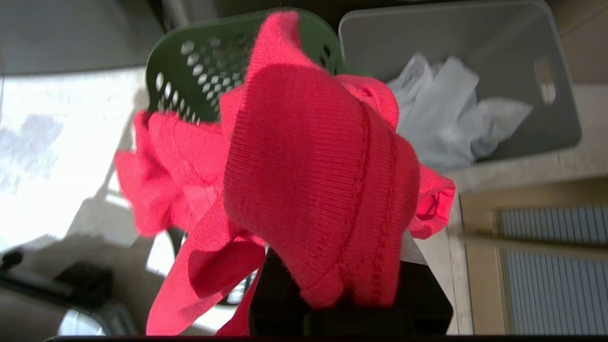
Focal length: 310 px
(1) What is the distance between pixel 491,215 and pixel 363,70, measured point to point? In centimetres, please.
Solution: 41.2
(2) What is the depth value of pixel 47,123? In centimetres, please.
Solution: 70.8
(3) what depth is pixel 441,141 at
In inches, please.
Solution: 21.6
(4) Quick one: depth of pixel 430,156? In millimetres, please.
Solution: 577
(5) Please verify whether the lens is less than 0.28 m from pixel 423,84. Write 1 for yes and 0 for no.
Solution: 0
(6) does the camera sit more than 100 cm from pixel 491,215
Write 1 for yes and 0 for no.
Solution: 0
